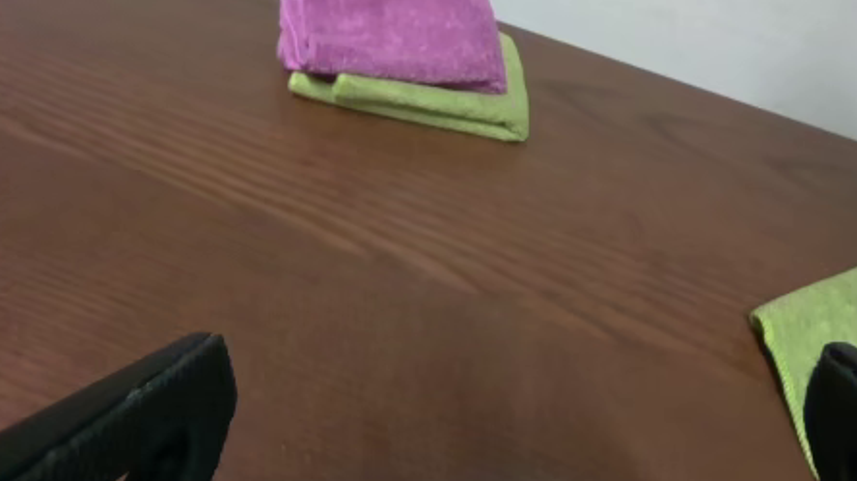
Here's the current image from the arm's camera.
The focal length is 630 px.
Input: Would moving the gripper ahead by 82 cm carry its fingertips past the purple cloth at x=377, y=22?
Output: yes
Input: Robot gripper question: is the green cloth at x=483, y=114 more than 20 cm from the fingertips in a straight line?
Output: yes
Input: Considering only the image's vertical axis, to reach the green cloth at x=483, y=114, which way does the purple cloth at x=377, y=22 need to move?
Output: down
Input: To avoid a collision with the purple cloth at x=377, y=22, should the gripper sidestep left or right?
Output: right
